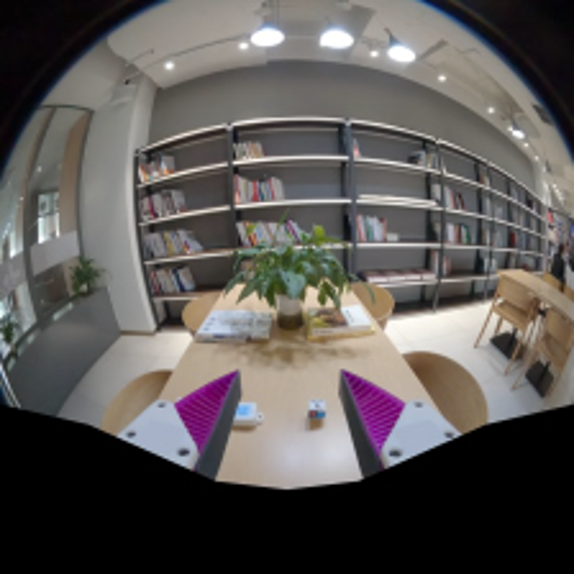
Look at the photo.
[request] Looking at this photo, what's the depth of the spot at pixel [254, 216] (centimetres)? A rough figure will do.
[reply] Estimated at 216 cm.
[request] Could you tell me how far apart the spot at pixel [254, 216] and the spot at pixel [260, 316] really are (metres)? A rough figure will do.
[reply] roughly 1.57 m
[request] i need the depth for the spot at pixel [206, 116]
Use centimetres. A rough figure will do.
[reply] Looks like 176 cm.
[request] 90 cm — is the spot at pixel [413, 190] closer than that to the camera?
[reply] nope
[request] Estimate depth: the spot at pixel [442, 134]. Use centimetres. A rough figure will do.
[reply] Around 176 cm.
